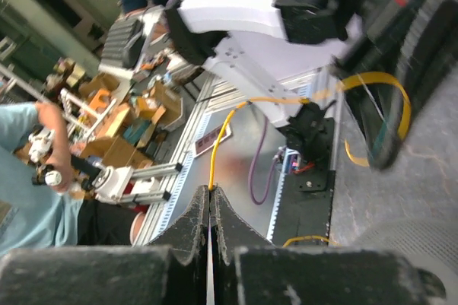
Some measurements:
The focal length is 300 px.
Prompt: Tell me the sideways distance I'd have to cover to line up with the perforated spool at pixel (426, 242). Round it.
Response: Probably 29 centimeters right.

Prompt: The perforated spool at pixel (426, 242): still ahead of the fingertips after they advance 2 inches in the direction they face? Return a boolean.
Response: true

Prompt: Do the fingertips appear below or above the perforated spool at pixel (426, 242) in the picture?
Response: The fingertips appear above the perforated spool at pixel (426, 242) in the picture.

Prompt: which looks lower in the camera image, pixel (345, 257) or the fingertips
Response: In the camera image, pixel (345, 257) appears lower than the fingertips.

